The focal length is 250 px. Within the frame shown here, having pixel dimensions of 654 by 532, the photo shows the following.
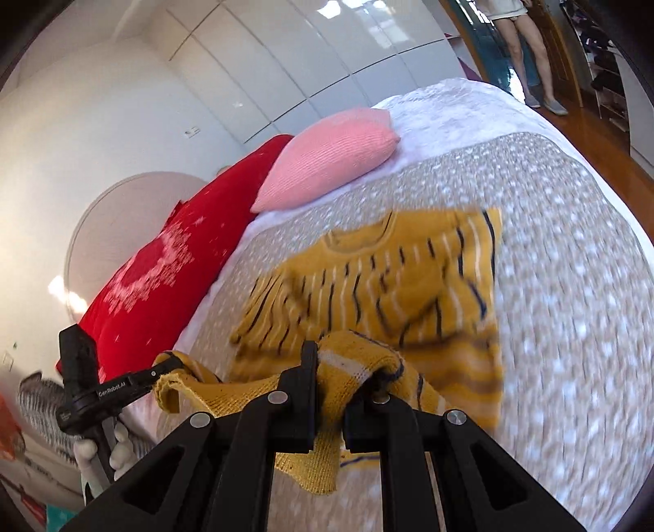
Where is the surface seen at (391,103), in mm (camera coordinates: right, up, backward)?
(309, 800, -895)

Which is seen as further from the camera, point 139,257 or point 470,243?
point 139,257

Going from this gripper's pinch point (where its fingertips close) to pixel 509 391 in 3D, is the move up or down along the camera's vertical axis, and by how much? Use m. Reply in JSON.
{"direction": "down", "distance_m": 0.054}

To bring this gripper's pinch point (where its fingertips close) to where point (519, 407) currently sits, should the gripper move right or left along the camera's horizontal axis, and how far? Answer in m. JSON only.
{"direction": "right", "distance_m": 0.157}

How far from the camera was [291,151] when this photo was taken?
56.4 cm

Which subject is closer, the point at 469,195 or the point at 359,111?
the point at 469,195

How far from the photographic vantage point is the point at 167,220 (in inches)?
54.46

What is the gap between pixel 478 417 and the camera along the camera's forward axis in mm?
154

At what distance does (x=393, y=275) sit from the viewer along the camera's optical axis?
30.0 cm

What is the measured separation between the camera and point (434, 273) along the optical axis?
262 mm

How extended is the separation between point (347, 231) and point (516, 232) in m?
0.276

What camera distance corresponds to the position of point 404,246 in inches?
12.56

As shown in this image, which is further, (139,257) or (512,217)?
(139,257)

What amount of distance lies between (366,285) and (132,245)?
1.551 m

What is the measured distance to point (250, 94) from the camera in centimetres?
165.0

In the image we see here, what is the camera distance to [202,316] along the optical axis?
60.8 cm

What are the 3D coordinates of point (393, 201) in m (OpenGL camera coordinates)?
(0.127, 0.145, -0.425)

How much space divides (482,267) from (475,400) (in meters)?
0.135

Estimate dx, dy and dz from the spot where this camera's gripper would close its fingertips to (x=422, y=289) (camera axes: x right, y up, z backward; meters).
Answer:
(0.107, 0.029, -0.129)

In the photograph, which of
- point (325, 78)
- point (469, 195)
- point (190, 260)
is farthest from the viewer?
point (325, 78)

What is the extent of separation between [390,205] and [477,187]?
0.159 m

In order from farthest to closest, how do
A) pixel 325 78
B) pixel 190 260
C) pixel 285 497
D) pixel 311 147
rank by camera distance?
1. pixel 325 78
2. pixel 190 260
3. pixel 311 147
4. pixel 285 497

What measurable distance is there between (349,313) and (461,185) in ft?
0.907

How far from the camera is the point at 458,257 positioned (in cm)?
25.1

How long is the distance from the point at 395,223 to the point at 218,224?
0.576m

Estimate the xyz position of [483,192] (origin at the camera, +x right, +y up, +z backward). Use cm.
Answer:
(23.9, 13.3, -30.1)

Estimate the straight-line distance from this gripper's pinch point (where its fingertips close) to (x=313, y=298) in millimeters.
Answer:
236
